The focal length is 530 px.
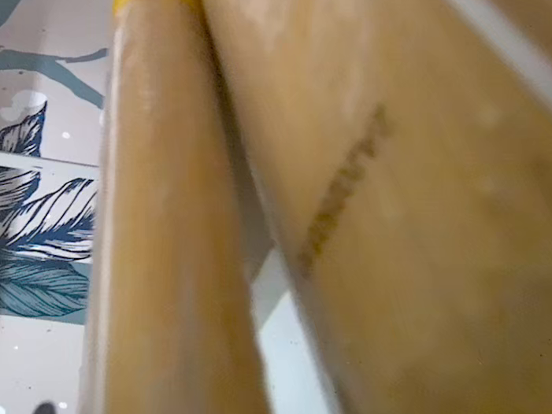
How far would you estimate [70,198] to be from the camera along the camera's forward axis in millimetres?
504

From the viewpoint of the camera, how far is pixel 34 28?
398 mm

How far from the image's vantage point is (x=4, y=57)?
0.403m

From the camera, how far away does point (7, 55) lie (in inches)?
15.84

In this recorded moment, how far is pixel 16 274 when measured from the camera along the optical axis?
1.745 ft

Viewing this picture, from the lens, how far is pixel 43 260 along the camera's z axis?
0.533m

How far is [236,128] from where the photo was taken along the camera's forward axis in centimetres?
9.7
